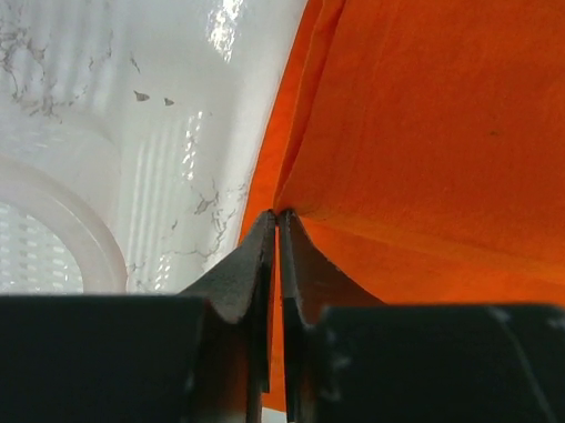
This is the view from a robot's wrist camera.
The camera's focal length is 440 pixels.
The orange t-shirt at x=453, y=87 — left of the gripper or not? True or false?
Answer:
False.
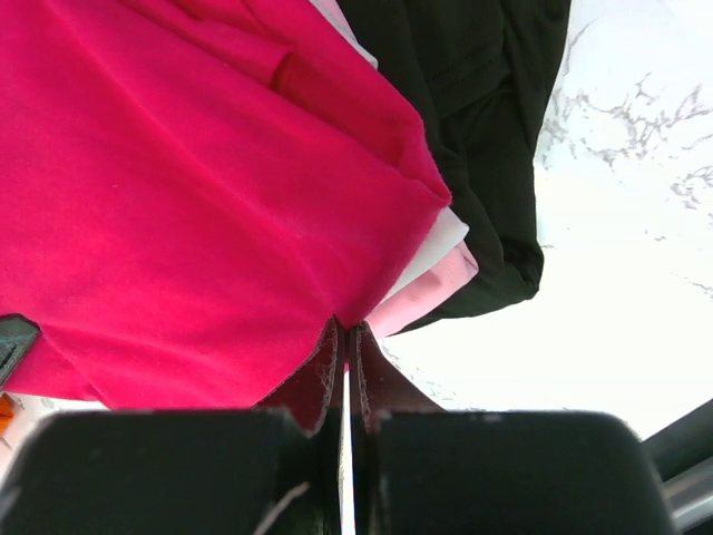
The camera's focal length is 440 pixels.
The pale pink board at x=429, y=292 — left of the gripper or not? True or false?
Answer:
False.
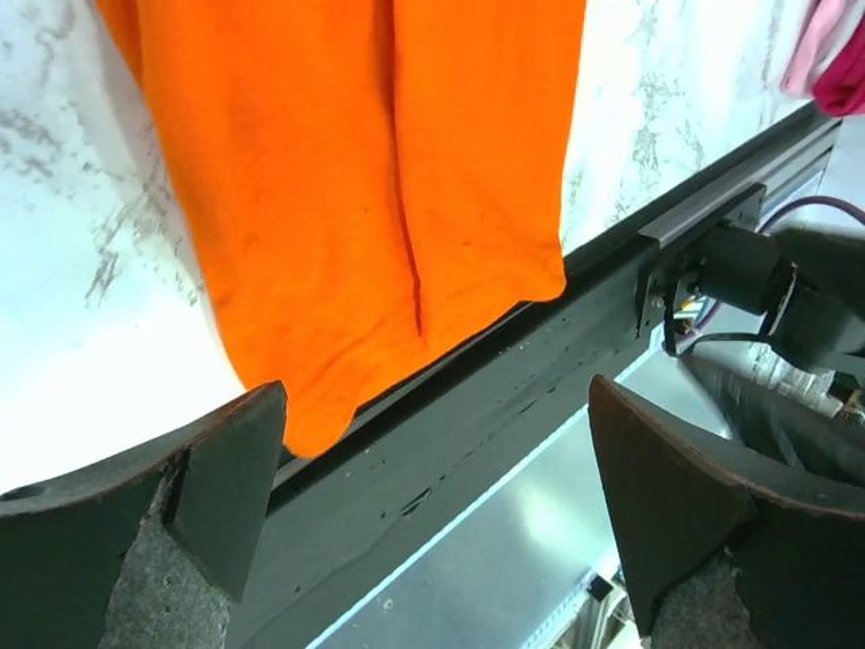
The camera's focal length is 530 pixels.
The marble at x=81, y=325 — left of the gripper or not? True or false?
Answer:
True.
